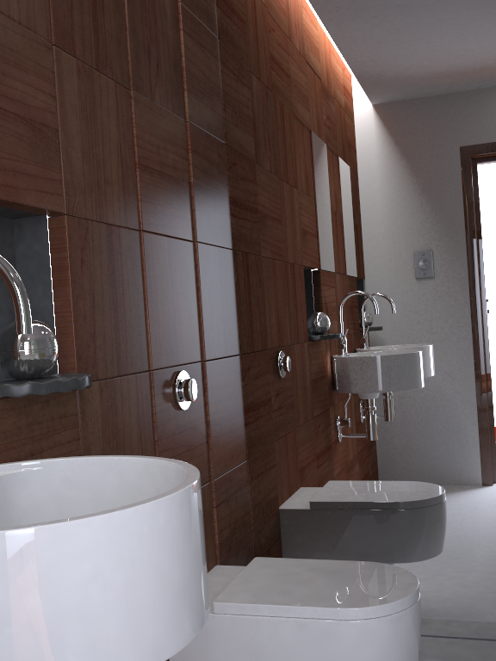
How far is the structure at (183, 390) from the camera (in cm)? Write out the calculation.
Opposite edges: (183, 369), (187, 410)
Actual size ≈ 9.9 cm
Apparent size = √((187 − 183)² + (410 − 369)²) = 41 px
Focal length ≈ 760 px
Depth = focal length × actual size ÷ apparent size = 760 × 9.9 ÷ 41 = 183.5 cm
